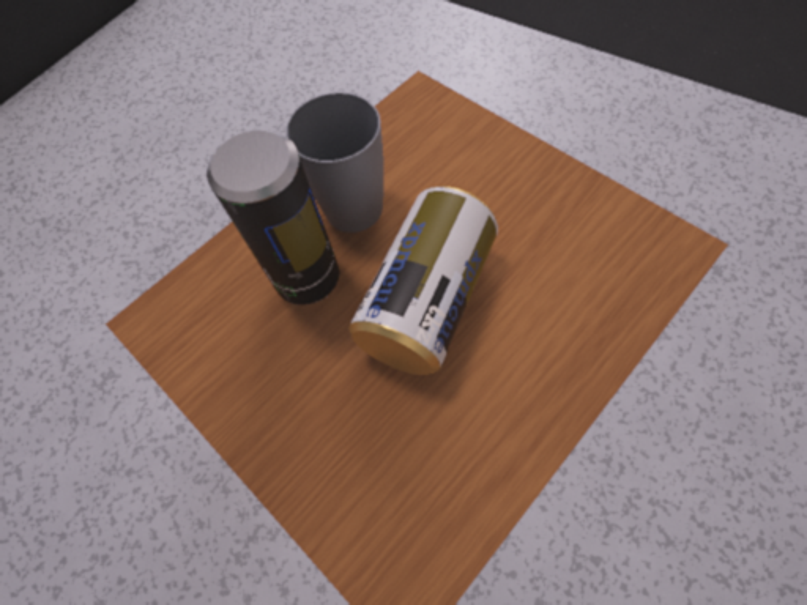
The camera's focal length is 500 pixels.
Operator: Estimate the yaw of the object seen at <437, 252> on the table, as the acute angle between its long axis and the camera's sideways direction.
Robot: 66°
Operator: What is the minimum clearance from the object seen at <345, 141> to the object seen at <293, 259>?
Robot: 1.6 centimetres
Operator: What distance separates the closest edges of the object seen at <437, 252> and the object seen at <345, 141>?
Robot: 3.0 centimetres
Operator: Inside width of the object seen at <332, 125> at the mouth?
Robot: 6.4 centimetres
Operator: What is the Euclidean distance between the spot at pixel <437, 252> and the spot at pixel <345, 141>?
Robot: 13.9 centimetres
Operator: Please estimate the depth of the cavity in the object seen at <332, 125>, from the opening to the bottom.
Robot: 8.9 centimetres
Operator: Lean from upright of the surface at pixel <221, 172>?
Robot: 89°
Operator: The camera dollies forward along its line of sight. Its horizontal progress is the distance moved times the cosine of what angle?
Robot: 63°
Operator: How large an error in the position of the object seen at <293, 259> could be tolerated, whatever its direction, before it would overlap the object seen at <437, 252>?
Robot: 3.8 centimetres
